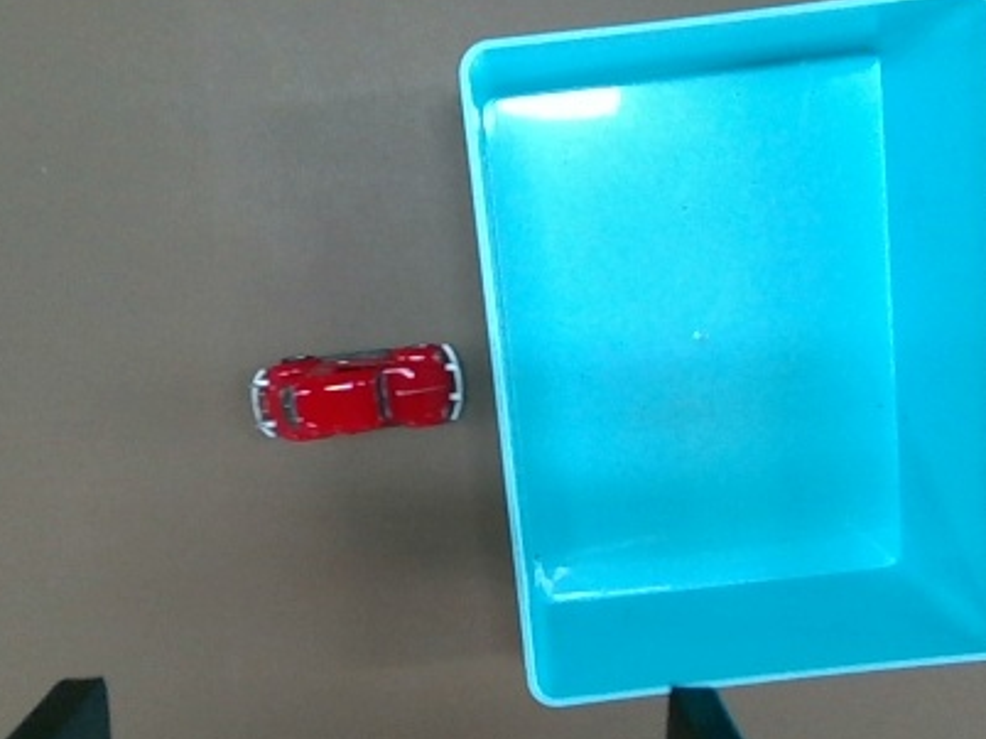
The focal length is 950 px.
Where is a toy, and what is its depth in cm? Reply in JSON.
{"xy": [359, 389], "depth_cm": 50.5}
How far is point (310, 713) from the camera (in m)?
0.57
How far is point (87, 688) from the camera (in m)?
0.14
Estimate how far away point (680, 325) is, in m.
0.54
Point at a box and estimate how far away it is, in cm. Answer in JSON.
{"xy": [697, 337], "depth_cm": 53.7}
